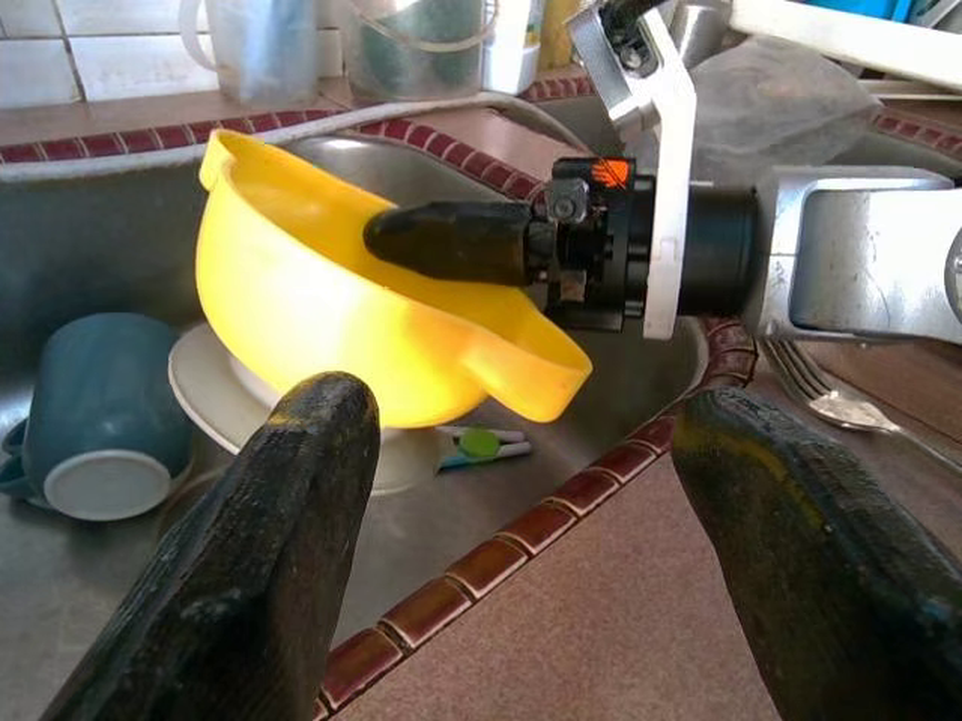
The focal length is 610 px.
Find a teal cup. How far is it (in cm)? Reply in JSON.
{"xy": [98, 451], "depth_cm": 28.1}
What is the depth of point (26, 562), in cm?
29.8
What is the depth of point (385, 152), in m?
0.411
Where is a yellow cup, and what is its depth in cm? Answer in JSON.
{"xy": [298, 301], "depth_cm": 15.5}
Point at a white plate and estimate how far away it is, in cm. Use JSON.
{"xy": [226, 398], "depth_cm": 19.9}
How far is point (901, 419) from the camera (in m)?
0.216
